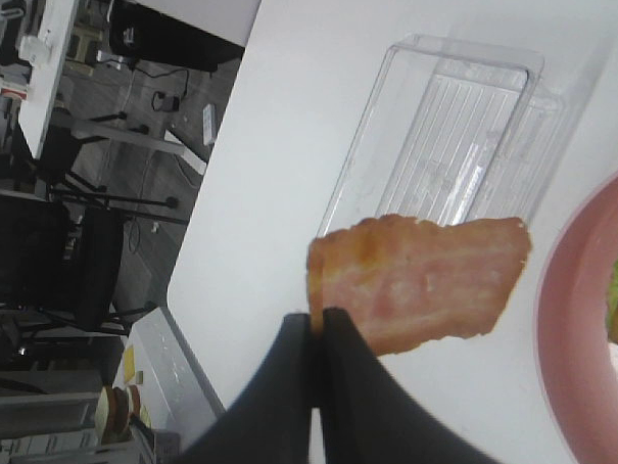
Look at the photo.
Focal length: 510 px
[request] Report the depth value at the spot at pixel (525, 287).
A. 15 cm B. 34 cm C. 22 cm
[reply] B. 34 cm
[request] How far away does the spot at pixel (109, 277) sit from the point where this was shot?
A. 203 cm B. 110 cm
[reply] A. 203 cm
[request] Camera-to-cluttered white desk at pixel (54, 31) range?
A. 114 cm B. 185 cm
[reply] B. 185 cm
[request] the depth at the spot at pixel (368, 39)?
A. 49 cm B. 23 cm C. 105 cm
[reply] A. 49 cm
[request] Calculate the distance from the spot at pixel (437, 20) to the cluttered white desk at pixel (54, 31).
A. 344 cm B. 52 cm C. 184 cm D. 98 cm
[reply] C. 184 cm
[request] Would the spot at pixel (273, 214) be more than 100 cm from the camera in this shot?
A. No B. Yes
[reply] A. No
